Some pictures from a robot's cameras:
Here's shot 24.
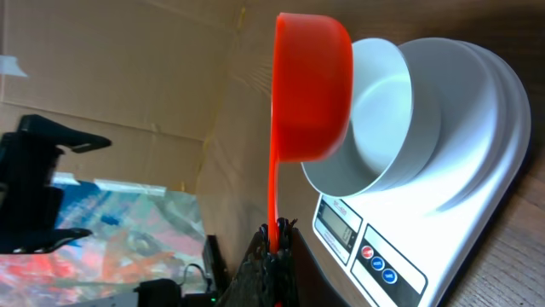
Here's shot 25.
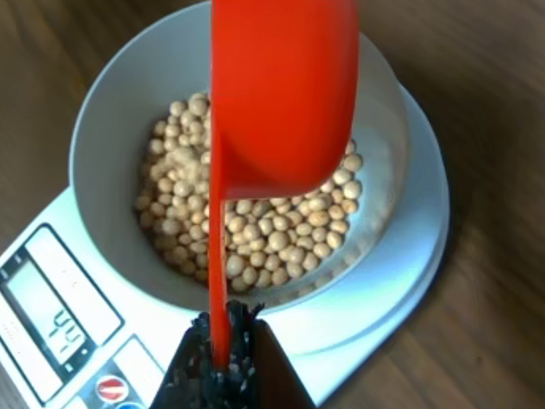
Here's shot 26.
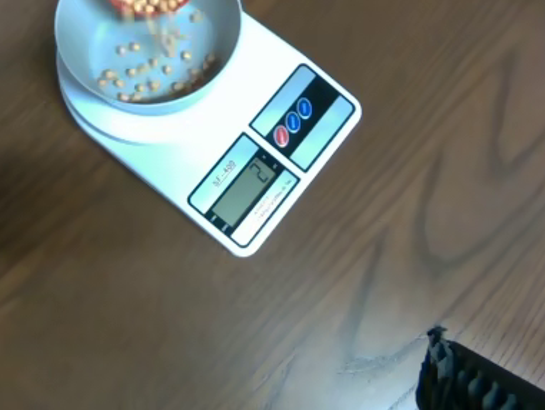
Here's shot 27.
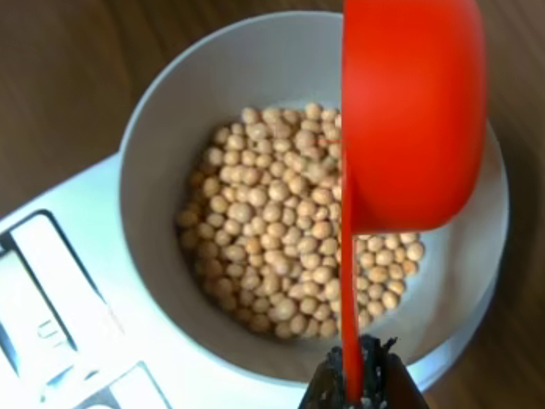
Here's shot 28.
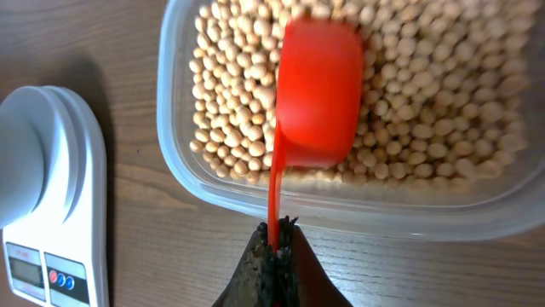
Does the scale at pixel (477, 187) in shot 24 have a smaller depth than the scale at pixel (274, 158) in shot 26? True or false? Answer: True
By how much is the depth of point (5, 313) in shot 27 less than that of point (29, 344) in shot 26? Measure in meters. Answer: 0.100 m
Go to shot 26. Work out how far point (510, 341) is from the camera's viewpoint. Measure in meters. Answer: 0.364 m
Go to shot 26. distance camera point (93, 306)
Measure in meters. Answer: 0.324 m
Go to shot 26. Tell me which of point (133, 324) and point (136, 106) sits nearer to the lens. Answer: Point (136, 106)
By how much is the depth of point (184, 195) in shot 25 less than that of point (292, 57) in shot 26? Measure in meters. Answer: 0.156 m
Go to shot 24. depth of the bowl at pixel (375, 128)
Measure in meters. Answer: 0.242 m
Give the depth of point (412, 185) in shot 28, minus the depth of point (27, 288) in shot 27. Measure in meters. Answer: -0.099 m
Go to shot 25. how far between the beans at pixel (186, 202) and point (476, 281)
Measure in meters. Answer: 0.132 m
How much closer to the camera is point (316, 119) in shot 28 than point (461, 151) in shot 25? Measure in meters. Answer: 0.151 m
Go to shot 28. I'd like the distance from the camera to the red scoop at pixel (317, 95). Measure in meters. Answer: 0.103 m
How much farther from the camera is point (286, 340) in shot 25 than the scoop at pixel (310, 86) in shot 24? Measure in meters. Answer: 0.099 m
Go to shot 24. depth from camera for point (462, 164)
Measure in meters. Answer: 0.170 m
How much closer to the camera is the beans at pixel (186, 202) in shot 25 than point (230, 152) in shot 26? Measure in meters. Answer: 0.133 m
